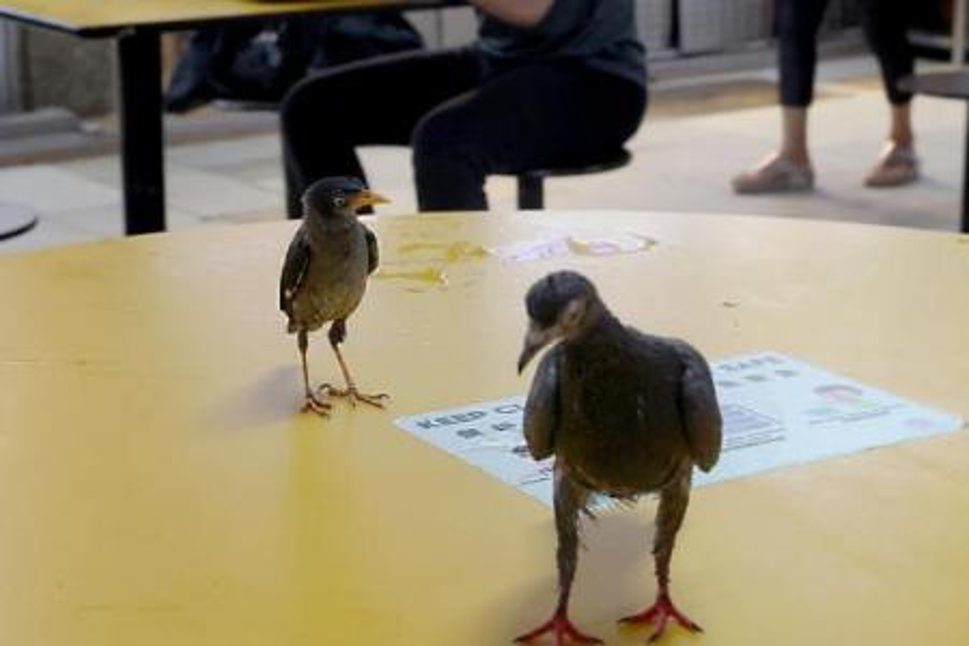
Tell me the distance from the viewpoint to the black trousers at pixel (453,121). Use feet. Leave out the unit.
15.1

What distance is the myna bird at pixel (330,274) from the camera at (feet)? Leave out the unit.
9.0

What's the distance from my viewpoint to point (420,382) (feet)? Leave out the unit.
9.5

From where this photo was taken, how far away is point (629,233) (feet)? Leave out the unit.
11.1

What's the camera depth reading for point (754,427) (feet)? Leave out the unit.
9.1

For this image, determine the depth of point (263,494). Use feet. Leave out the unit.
8.7

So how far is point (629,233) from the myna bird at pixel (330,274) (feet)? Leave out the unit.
2.3

